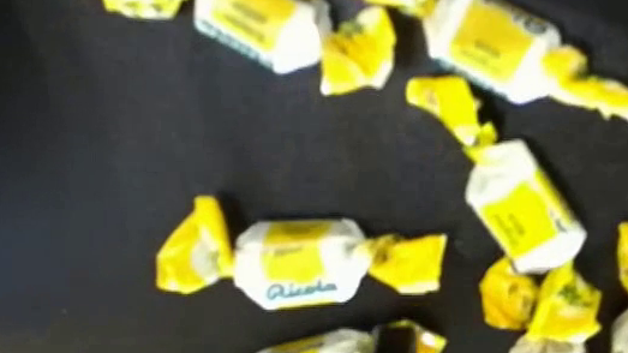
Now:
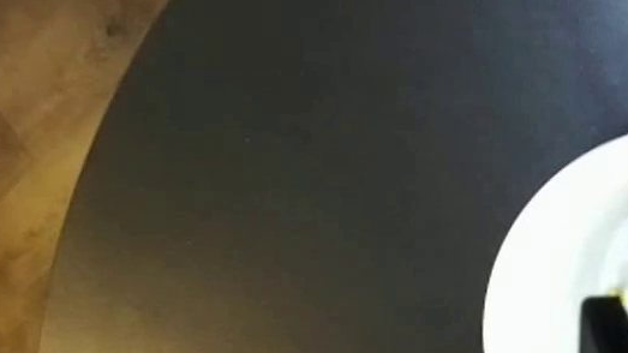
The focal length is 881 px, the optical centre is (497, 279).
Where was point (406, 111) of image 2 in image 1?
out of view
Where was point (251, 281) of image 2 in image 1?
out of view
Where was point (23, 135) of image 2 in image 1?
out of view
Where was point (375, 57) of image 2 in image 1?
out of view
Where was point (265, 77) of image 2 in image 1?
out of view
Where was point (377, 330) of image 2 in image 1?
out of view
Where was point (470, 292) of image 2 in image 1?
out of view
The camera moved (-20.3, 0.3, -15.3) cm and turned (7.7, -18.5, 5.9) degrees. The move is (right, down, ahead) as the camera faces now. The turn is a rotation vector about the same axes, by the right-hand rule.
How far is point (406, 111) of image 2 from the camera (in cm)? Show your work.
In image 1: out of view, so can't triangulate
Estimated depth ≈ 41.0 cm
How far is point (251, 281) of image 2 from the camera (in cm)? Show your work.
In image 1: out of view, so can't triangulate
Estimated depth ≈ 46.9 cm
